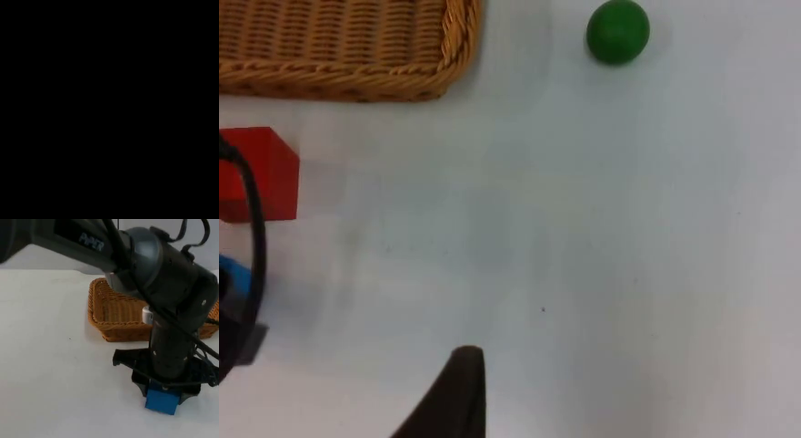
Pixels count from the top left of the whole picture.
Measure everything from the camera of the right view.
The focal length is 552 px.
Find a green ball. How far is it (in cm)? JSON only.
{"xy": [618, 31], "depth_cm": 38.2}
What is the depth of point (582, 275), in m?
0.370
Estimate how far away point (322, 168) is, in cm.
39.8
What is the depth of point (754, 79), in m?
0.409
